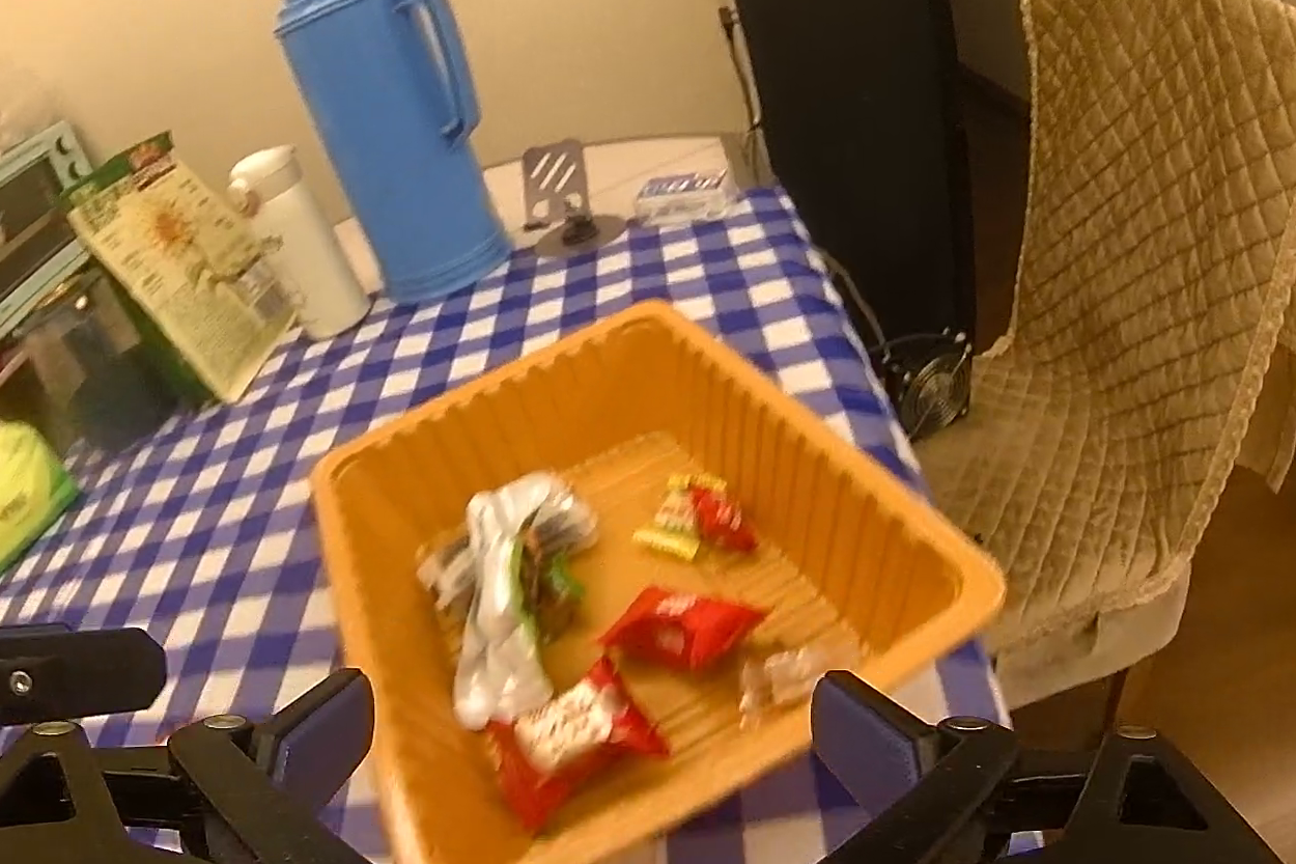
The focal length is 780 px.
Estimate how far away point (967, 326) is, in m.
1.12
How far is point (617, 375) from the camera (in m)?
0.43
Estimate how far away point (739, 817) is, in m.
0.27
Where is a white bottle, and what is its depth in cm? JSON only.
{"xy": [270, 191], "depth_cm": 60.1}
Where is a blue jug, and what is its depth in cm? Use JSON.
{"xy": [373, 46], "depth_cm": 54.7}
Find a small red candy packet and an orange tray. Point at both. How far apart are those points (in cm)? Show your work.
Small red candy packet: pixel (678, 631), depth ≈ 30.5 cm
Orange tray: pixel (638, 397), depth ≈ 43.8 cm
Difference across the image ≈ 10.9 cm
Depth difference = 43.8 − 30.5 = 13.3 cm
Straight-line distance = √(difference across the image² + depth difference²) = √(10.9² + 13.3²) = 17.2 cm
